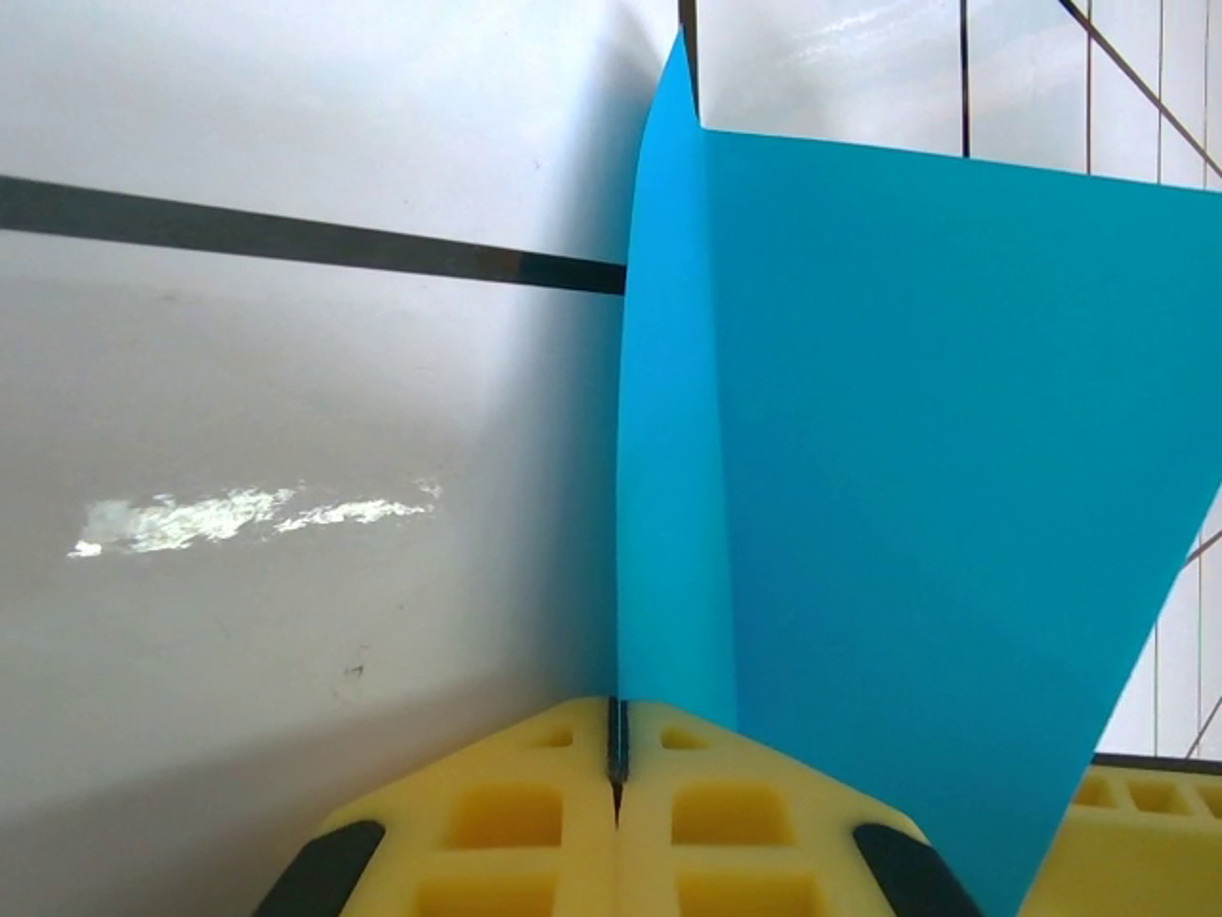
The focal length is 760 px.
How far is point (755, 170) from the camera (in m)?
0.106
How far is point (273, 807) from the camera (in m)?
0.071
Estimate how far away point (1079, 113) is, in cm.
23.5
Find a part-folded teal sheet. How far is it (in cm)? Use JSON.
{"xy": [923, 430], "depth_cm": 10.3}
